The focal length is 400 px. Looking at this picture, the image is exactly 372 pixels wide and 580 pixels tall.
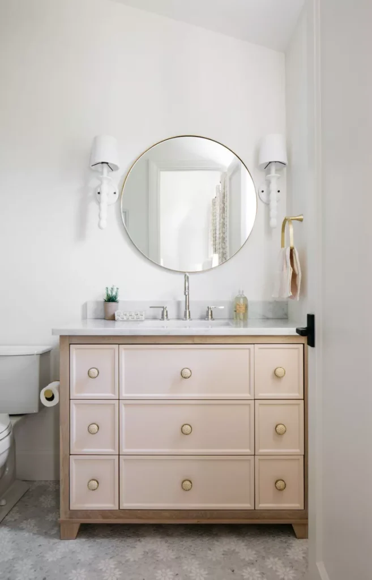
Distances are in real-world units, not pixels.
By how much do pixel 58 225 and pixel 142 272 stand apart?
54 cm

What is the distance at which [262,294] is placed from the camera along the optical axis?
2227 millimetres

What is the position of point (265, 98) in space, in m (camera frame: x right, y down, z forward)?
(0.45, -1.07, 2.23)

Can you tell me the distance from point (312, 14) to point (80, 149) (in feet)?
5.10

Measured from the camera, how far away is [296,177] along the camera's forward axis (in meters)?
2.06

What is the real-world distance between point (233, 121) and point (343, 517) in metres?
2.01

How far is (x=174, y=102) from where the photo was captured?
7.30 ft

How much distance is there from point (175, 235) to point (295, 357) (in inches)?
36.9

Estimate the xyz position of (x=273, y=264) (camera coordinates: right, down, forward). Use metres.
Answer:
(0.49, -0.14, 2.23)

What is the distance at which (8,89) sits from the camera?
2225 millimetres

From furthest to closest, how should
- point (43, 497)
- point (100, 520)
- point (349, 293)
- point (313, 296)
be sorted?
point (43, 497) > point (100, 520) > point (313, 296) > point (349, 293)

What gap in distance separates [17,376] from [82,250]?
0.74 meters

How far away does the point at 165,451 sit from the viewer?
168 centimetres

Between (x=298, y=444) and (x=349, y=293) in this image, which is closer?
(x=349, y=293)

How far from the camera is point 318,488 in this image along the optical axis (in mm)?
938

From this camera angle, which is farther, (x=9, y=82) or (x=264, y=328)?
(x=9, y=82)

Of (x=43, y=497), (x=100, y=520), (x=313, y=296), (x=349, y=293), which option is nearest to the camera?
(x=349, y=293)

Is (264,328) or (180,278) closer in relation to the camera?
(264,328)

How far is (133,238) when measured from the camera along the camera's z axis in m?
2.21

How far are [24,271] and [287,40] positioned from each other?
189 cm

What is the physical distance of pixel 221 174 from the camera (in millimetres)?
2211

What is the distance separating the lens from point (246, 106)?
223 centimetres

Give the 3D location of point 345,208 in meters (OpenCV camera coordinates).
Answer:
(0.31, -0.16, 0.78)
